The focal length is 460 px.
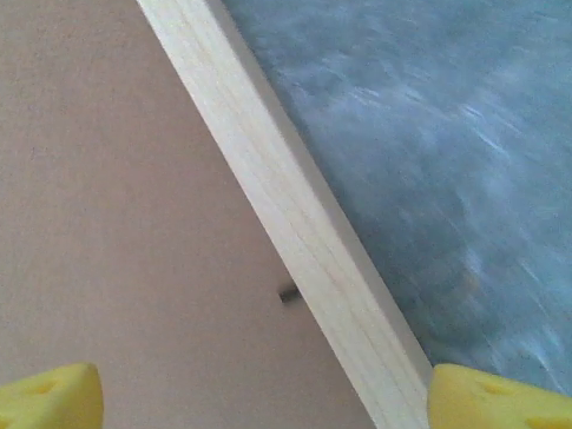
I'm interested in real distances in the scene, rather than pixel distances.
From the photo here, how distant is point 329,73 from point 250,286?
0.243ft

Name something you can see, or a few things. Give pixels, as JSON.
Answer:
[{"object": "rail", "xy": [284, 206]}]

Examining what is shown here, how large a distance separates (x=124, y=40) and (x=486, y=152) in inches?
4.69

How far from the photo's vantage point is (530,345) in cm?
14.3

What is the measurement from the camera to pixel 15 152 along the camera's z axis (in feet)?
0.543

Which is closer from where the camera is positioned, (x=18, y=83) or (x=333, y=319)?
(x=333, y=319)

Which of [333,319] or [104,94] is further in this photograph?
[104,94]

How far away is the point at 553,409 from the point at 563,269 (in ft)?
0.250

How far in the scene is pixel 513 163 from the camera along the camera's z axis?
13.9cm

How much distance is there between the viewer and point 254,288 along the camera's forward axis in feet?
0.497

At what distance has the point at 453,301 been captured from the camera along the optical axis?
5.79 inches

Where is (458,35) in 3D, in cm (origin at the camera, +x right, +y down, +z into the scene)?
(5.1, -5.3, 13.9)

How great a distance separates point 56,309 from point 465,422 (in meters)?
0.151

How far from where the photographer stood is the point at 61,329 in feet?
0.564

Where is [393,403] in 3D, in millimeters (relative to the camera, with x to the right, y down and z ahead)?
(29, 52, 127)

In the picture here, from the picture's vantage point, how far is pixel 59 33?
0.154 m

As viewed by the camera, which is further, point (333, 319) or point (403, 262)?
point (403, 262)

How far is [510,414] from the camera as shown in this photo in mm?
72
